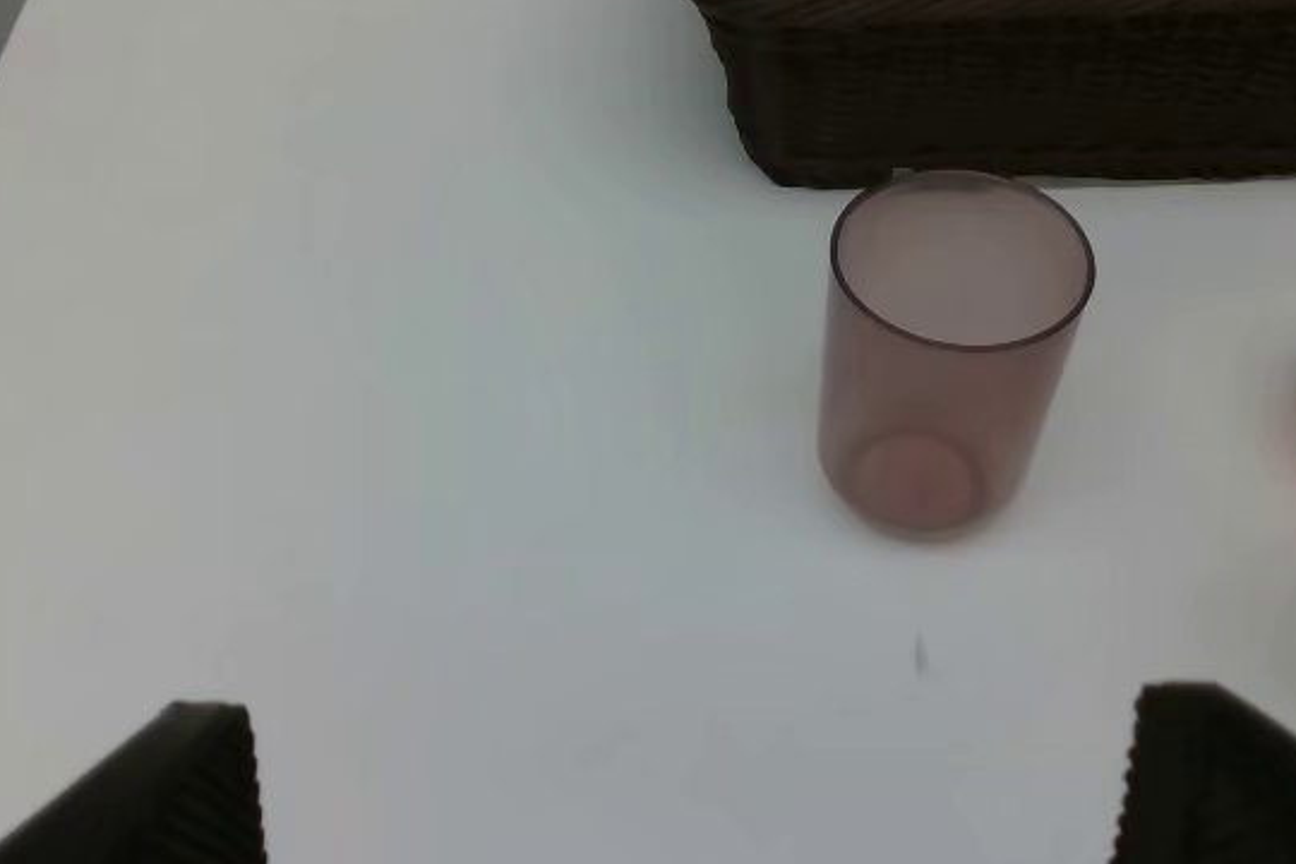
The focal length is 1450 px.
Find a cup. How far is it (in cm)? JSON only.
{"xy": [946, 354], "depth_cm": 36.4}
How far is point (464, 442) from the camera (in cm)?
46.3
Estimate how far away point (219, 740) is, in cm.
11.1
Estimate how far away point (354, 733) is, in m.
0.398
